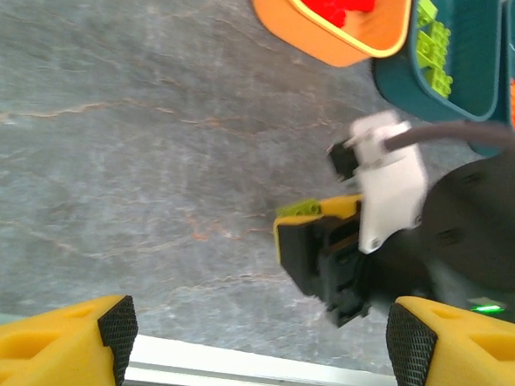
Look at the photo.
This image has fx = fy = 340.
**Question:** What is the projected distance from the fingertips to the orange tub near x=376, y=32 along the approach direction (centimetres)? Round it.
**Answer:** 34 centimeters

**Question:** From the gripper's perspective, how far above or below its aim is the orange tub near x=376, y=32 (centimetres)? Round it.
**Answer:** 6 centimeters up

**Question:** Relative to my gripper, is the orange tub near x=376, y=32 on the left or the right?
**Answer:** right

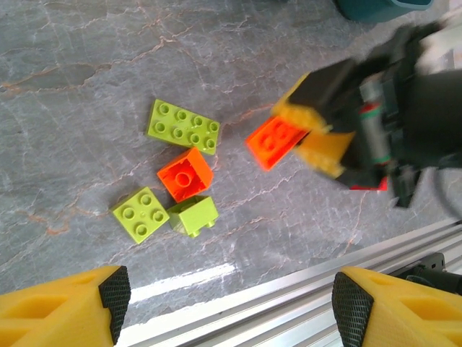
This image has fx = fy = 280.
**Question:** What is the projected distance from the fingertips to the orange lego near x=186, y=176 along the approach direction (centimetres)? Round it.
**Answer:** 14 centimeters

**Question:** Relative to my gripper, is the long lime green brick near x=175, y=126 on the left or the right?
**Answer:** left

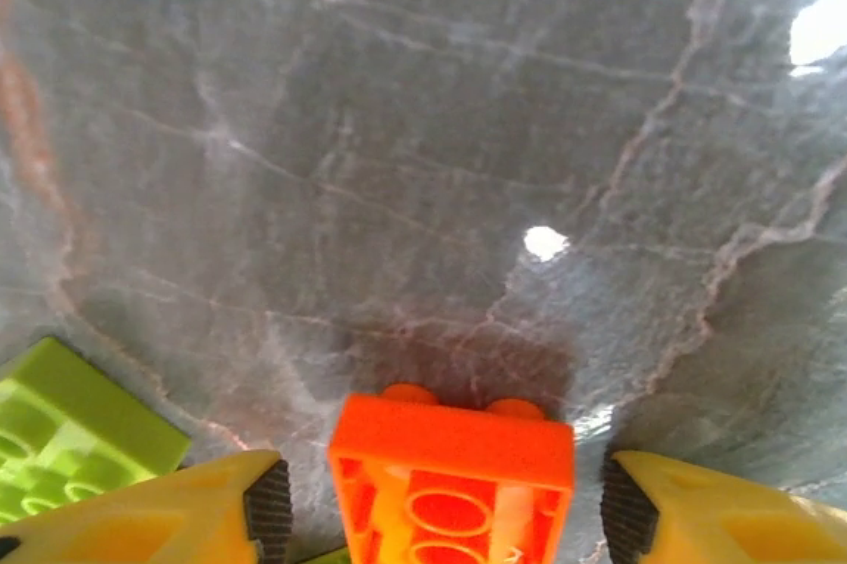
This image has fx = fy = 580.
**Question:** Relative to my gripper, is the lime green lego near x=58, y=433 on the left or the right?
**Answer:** left

